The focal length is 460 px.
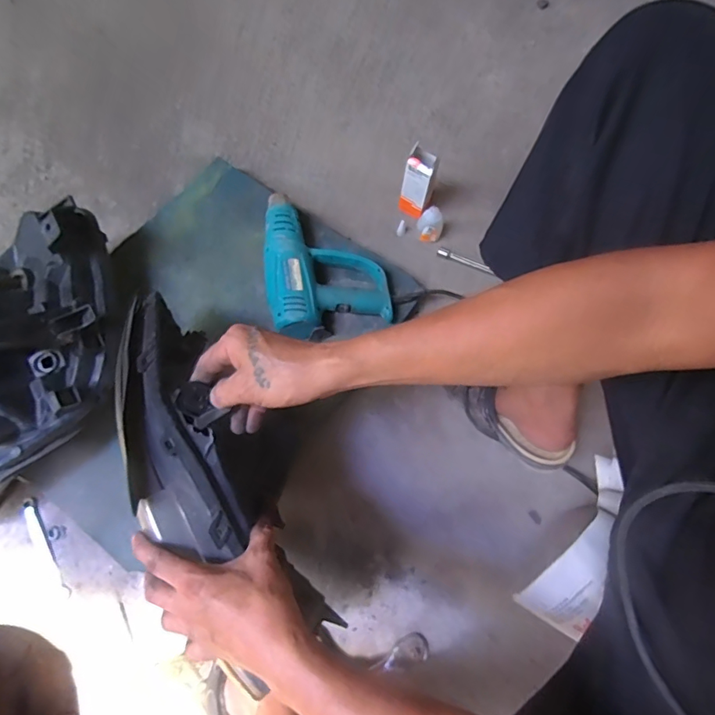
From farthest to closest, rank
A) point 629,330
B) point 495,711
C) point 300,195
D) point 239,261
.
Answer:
point 300,195
point 239,261
point 495,711
point 629,330

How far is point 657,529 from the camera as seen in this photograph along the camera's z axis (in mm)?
343

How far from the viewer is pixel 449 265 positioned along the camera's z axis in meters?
0.803

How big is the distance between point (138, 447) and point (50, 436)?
24.0 cm

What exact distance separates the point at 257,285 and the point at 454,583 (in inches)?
21.54

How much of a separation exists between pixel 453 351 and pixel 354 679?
23.7 centimetres

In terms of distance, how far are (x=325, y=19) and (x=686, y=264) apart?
0.986m

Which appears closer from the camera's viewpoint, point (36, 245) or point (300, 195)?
point (36, 245)

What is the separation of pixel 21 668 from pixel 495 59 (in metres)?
1.298

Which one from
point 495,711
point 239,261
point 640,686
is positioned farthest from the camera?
point 239,261

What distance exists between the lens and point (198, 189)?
0.784 meters

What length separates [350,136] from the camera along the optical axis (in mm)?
890

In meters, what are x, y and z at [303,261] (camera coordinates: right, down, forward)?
(-0.082, -0.144, 0.689)

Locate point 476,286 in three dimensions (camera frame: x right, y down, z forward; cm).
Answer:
(21.0, -12.4, 80.2)

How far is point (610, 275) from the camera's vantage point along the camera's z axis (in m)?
0.293

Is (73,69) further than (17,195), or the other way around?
(73,69)

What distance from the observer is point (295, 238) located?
0.698 m

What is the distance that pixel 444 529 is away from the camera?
680 mm

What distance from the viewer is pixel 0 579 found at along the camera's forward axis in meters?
0.640

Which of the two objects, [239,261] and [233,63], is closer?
[239,261]

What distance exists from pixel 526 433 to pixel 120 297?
64.6 centimetres

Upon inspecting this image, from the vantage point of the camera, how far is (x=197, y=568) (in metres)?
0.372

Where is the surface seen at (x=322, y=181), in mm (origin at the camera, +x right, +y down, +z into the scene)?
(-65, -325, 845)
